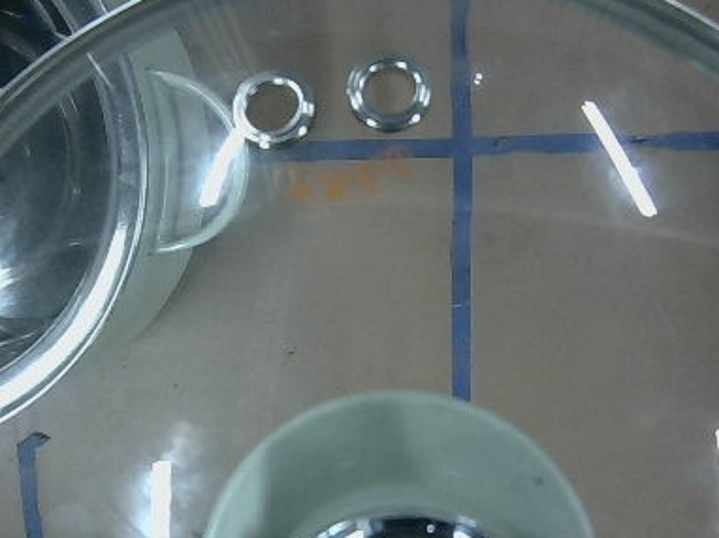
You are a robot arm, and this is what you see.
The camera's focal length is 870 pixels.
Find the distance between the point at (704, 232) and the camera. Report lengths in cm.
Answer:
45.9
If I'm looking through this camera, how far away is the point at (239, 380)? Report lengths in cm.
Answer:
47.6
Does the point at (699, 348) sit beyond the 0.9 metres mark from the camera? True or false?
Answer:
false
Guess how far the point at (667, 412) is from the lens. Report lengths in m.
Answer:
0.475
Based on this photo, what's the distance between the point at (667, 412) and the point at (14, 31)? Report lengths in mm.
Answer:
391
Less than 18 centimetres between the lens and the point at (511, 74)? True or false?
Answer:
false
